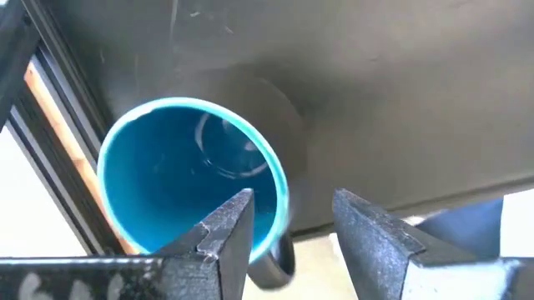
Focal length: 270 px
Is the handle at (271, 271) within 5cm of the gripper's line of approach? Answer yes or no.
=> no
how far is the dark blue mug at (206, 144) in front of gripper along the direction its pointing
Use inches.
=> 4.6in
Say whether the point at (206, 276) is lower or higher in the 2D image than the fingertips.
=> lower
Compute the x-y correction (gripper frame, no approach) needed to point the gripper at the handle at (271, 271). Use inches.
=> 0.4in to the left and 2.5in down
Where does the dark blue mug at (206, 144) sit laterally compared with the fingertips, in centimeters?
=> 6.3cm to the left
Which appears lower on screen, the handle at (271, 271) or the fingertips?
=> the handle at (271, 271)
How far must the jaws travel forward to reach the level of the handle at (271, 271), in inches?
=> 1.1in
